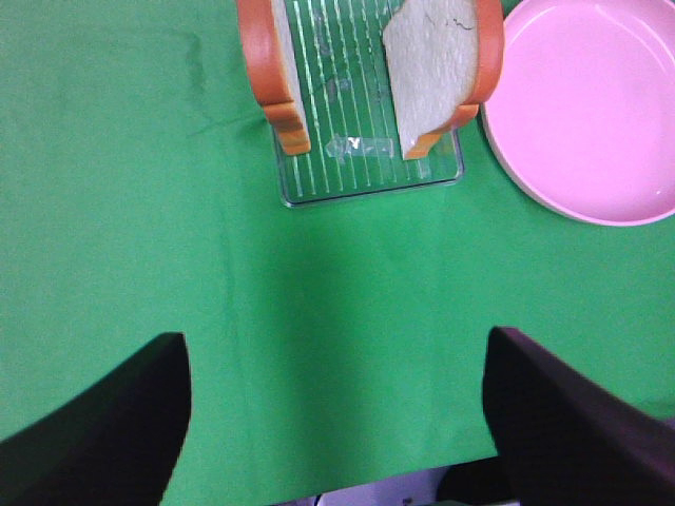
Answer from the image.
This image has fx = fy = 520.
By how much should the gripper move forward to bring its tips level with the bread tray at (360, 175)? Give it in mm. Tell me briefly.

301 millimeters or so.

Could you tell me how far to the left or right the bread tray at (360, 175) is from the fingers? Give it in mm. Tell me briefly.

Roughly 24 millimeters to the right.

